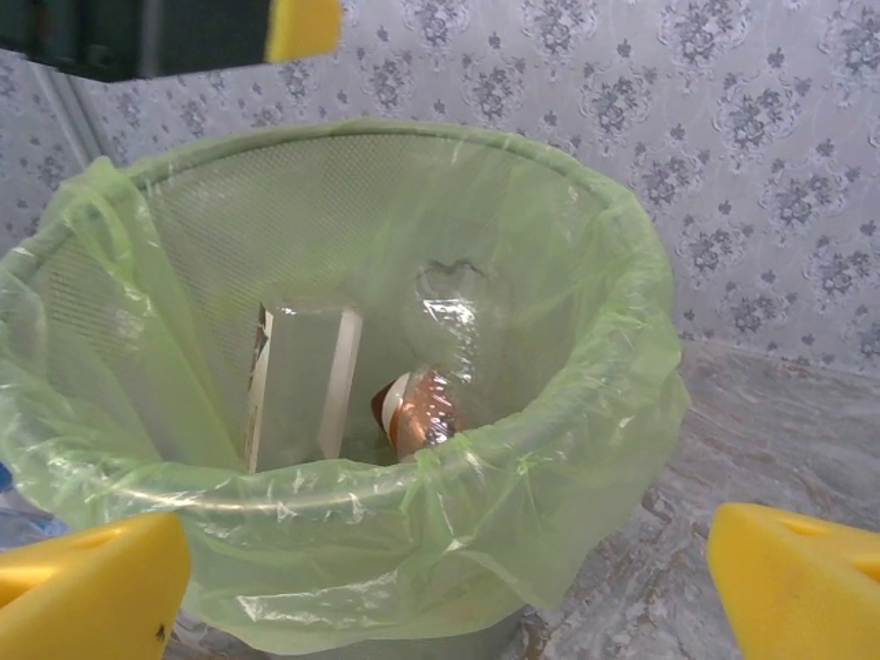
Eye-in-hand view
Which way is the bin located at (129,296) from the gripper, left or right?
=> left
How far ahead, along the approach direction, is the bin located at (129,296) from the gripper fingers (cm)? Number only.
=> 16.8
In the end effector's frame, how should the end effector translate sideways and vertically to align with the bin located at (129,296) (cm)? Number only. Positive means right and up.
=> (-14.9, -2.2)
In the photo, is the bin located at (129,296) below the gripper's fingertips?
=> no
